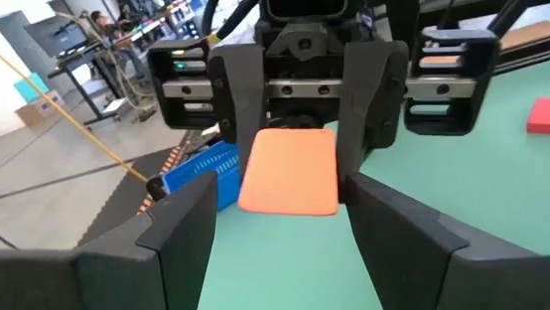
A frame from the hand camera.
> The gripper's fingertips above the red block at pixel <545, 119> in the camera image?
no
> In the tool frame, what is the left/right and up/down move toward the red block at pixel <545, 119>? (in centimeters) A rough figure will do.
right 35 cm / down 6 cm
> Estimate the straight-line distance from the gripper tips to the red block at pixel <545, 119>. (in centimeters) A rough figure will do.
45 cm
